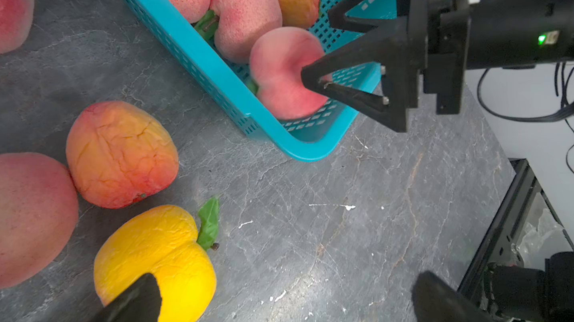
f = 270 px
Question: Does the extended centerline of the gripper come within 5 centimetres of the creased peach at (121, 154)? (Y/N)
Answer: N

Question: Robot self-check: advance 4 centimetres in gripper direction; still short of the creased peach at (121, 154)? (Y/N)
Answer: Y

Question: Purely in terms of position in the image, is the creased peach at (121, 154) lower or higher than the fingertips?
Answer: higher

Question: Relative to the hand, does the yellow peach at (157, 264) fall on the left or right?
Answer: left

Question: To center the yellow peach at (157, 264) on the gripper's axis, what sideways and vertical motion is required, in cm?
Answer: 7.8 left / 5.3 down

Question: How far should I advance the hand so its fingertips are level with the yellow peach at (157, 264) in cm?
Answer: 5.0

